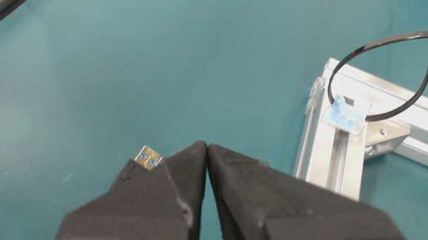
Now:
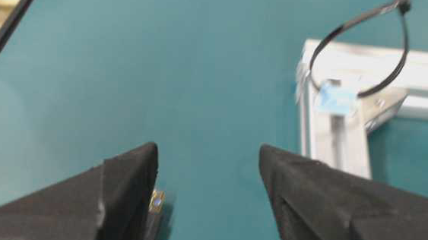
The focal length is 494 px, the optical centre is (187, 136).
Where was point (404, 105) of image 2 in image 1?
[405, 143]
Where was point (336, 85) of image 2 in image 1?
[349, 104]
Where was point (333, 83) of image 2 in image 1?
[346, 101]
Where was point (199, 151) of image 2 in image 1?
[204, 131]
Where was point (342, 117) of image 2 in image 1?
[347, 134]
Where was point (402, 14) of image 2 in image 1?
out of view
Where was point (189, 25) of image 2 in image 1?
[222, 18]
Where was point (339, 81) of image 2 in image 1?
[352, 101]
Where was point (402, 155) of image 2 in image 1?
[391, 187]
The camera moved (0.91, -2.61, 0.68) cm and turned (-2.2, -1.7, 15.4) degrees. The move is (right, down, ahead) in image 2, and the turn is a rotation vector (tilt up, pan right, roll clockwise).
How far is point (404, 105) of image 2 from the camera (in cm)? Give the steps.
Same point in image 1: (405, 143)
Lens distortion: small
Corrected for the turn = (405, 143) rotated by (2.2, 1.7, -15.4) degrees = (414, 63)
Disparity in y = 63 - 105 = -42 px
Pixels from centre = 63 - 136 = -73 px
Depth = (focal length * move down - pixels from centre * move ahead) / disparity = (494 * (-2.61) - (-73) * 0.68) / (-42) = (-1289.34 - (-49.64)) / (-42) = -1239.7 / (-42) = 29.5 cm
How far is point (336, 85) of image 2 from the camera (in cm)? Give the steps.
Same point in image 1: (349, 104)
Lens distortion: small
Corrected for the turn = (349, 104) rotated by (2.2, 1.7, -15.4) degrees = (349, 40)
Disparity in y = 40 - 85 = -45 px
Pixels from centre = 40 - 136 = -96 px
Depth = (focal length * move down - pixels from centre * move ahead) / disparity = (494 * (-2.61) - (-96) * 0.68) / (-45) = (-1289.34 - (-65.28)) / (-45) = -1224.06 / (-45) = 27.2 cm
